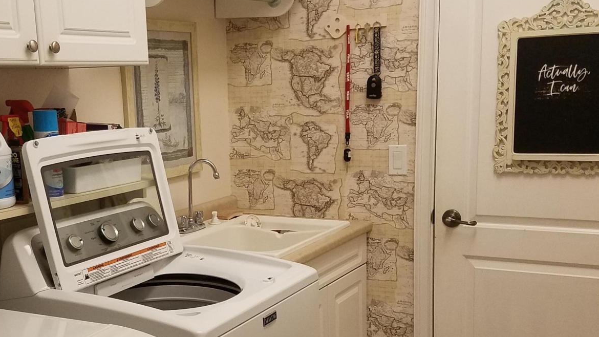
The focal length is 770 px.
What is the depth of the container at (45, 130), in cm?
213.6
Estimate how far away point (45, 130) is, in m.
2.10
